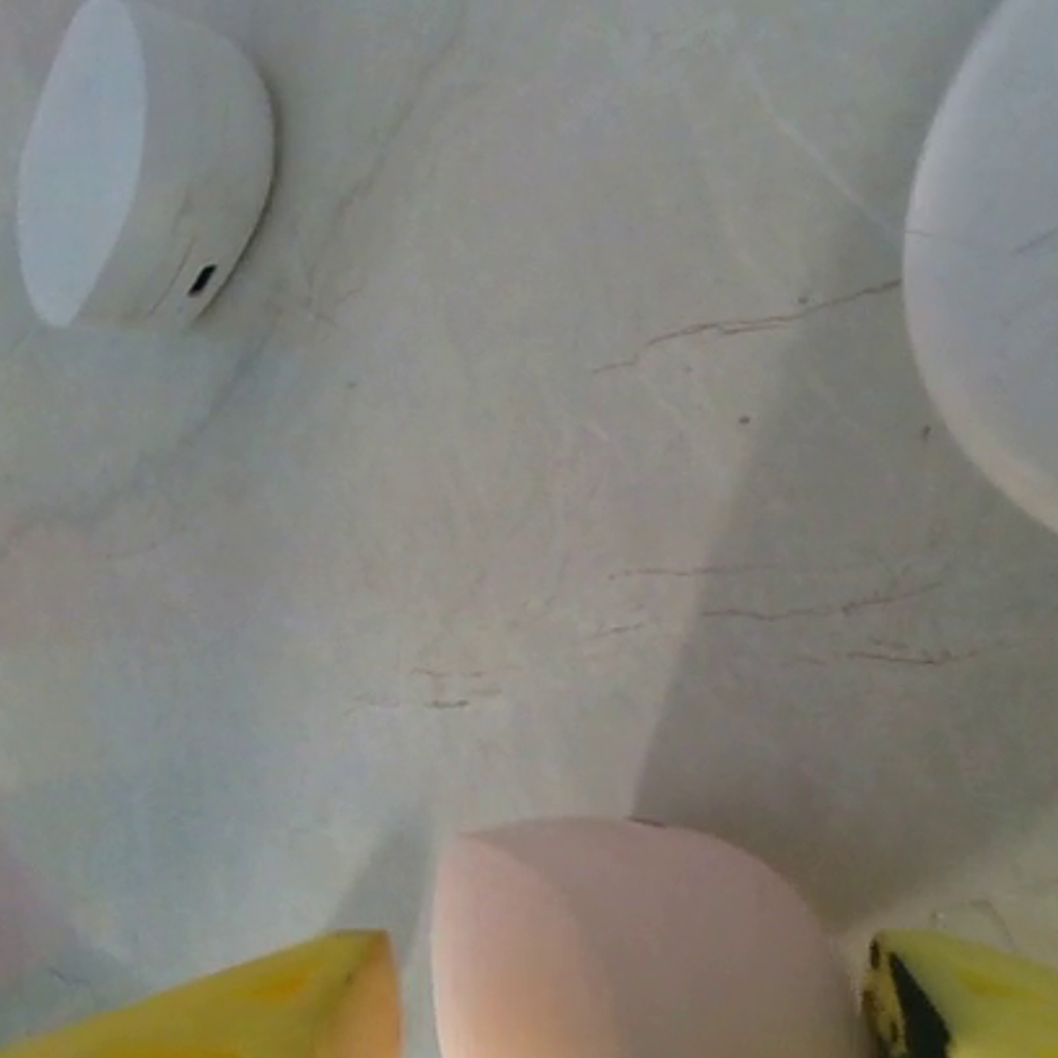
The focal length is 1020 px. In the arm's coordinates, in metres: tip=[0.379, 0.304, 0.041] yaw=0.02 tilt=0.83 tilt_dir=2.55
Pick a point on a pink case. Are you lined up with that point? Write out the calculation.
Pink case: pixel (639, 1025)
Going straight down, the gripper lands at: (629, 984)
Offset right in the image: about 0.005 m
Offset up in the image: about -0.001 m
Image right, in the arm's axes = (cos(yaw), sin(yaw)) = (cos(0.02), sin(0.02)) = (1.000, 0.020)
Image up, in the arm's axes = (-sin(yaw), cos(yaw)) = (-0.020, 1.000)
Move = offset right * image right + offset up * image up = 0.005 * (1.000, 0.020) + (-0.001) * (-0.020, 1.000) = (0.005, -0.001) m
New position = tip + move = (0.379, 0.304) + (0.005, -0.001) = (0.384, 0.303) m
Length of the move = sqrt(0.005^2 + (-0.001)^2) = 0.005 m
Lined up (within 0.02 m)? 0.005 < 0.02, so yes
